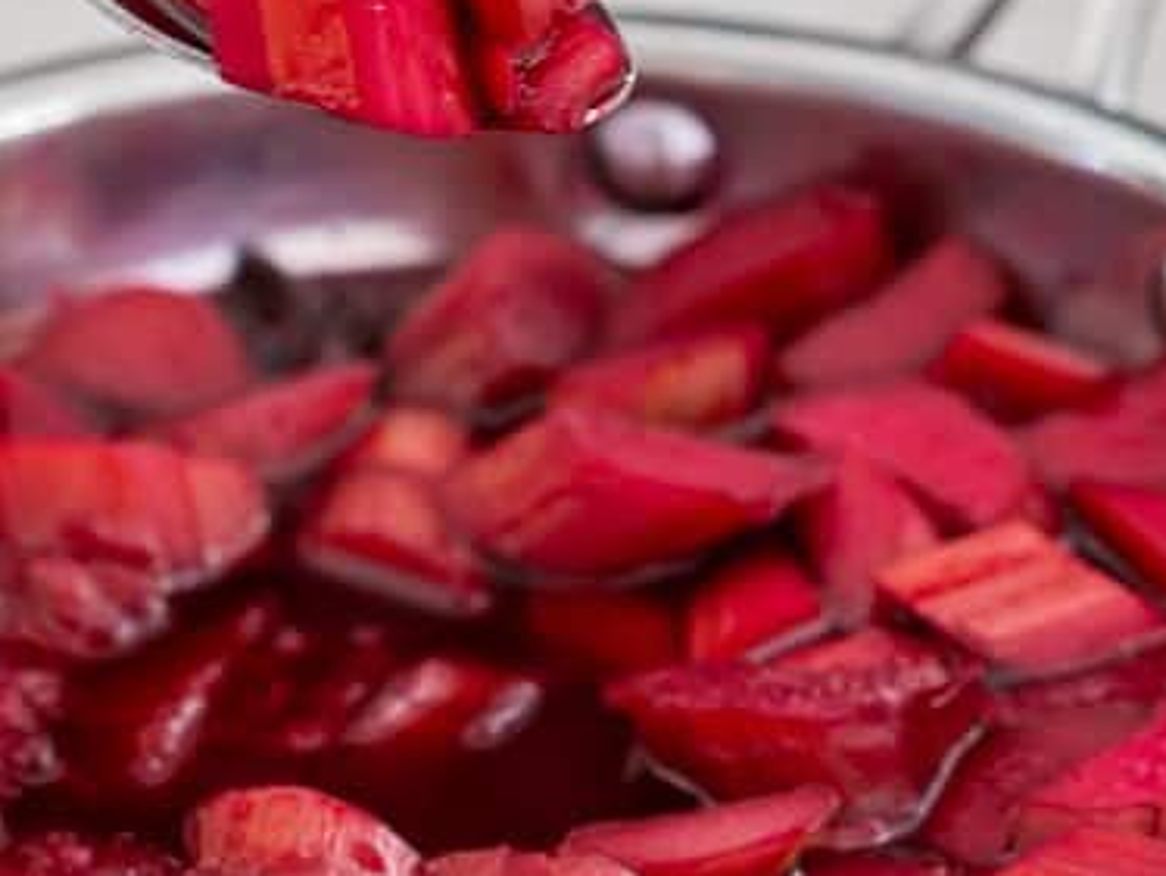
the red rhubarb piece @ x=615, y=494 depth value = 65 centimeters
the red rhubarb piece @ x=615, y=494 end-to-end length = 4 centimeters
